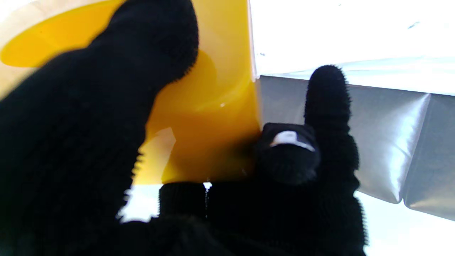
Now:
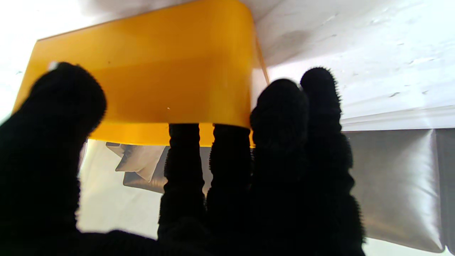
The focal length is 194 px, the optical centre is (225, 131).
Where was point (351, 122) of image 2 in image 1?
[354, 67]
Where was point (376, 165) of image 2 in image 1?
[363, 121]
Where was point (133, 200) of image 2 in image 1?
hidden
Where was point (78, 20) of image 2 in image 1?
out of view
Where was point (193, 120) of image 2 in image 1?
moved
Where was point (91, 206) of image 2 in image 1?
hidden
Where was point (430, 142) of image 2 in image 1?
[421, 106]
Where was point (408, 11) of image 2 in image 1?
out of view
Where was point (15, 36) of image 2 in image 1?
out of view
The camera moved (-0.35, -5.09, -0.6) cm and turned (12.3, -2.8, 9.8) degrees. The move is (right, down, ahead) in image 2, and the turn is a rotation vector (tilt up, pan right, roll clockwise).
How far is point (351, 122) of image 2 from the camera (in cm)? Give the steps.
Match in image 1: (354, 67)
Lens distortion: small
Corrected for the turn = (354, 67) rotated by (-12.3, 2.8, -9.8) degrees = (351, 88)
Disparity in y = 88 - 122 = -34 px
Pixels from centre = 88 - 131 = -43 px
Depth = (focal length * move down - pixels from centre * move ahead) / disparity = (194 * (-5.09) - (-43) * (-0.6)) / (-34) = (-987.46 - 25.8) / (-34) = -1013.26 / (-34) = 29.8 cm
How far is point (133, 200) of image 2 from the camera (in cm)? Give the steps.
Match in image 1: hidden, so can't triangulate
Depth: about 61.6 cm
